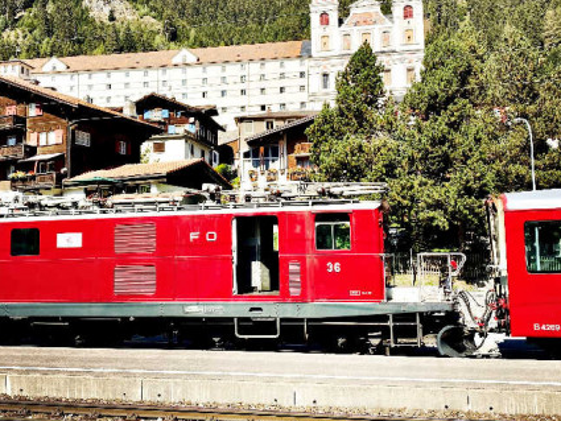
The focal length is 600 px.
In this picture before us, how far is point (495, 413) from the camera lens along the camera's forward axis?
1018 centimetres

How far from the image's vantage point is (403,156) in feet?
103

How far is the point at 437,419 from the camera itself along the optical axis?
9.62m

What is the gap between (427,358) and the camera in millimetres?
14638

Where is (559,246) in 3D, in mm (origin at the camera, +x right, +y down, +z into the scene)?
(6142, 776, 13644)

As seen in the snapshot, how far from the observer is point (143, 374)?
40.0 feet

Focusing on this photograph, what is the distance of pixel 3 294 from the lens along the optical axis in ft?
56.1

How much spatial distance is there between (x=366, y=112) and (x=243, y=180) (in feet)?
64.3

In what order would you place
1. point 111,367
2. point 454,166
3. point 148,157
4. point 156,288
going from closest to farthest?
point 111,367 → point 156,288 → point 454,166 → point 148,157

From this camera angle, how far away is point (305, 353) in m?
15.7

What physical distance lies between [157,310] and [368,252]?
578 centimetres

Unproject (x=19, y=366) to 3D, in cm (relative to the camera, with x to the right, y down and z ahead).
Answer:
(-609, 363, 1364)

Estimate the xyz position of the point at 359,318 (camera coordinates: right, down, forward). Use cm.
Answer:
(193, 265, 1488)

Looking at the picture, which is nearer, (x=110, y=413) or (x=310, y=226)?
(x=110, y=413)

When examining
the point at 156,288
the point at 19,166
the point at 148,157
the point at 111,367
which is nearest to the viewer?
the point at 111,367

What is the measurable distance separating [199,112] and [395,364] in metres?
51.3

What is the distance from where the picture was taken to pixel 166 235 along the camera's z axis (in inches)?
635

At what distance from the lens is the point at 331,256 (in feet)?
49.2

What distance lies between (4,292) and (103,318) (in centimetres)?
333

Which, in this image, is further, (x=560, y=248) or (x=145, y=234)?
(x=145, y=234)

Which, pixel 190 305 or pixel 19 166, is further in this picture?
pixel 19 166

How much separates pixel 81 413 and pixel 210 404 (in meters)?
2.28

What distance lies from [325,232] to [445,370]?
428 cm
